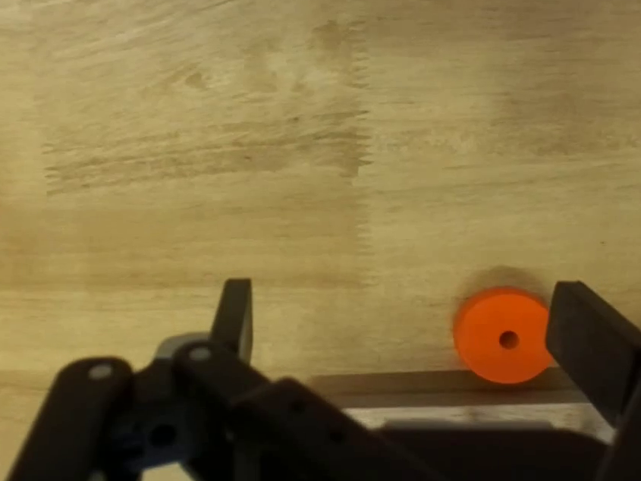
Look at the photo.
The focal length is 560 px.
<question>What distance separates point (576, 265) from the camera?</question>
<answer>21.4 cm</answer>
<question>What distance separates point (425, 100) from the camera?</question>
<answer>20.9 cm</answer>
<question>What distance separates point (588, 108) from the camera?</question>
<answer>20.3 cm</answer>
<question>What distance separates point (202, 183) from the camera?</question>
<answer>22.3 cm</answer>
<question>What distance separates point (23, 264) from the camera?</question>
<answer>23.9 cm</answer>
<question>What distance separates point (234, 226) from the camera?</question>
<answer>22.6 cm</answer>
